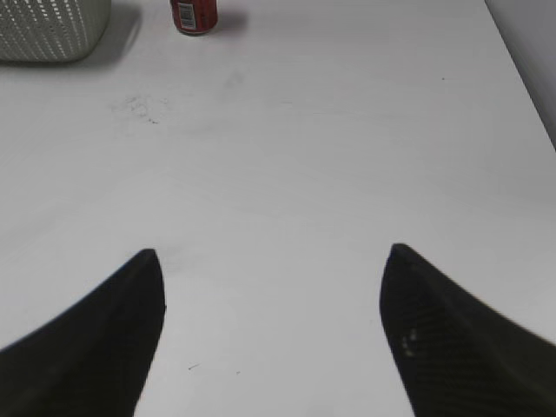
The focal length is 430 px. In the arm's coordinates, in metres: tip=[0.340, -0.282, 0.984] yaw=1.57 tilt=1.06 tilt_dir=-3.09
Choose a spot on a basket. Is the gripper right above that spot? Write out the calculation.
Basket: pixel (48, 29)
Going straight down, the gripper lands at: (298, 407)
Gap right in the image ≈ -0.237 m
Gap up in the image ≈ 0.347 m
Image right, in the arm's axes = (cos(yaw), sin(yaw)) = (cos(1.57), sin(1.57)) = (0.001, 1.000)
Image up, in the arm's axes = (-sin(yaw), cos(yaw)) = (-1.000, 0.001)
Move = gap right * image right + gap up * image up = -0.237 * (0.001, 1.000) + 0.347 * (-1.000, 0.001) = (-0.347, -0.237) m
Goal = tip + move = (0.340, -0.282) + (-0.347, -0.237) = (-0.007, -0.519) m
Length of the move = sqrt((-0.347)^2 + (-0.237)^2) = 0.420 m
Lined up (within 0.02 m)? 0.420 >= 0.02, so no
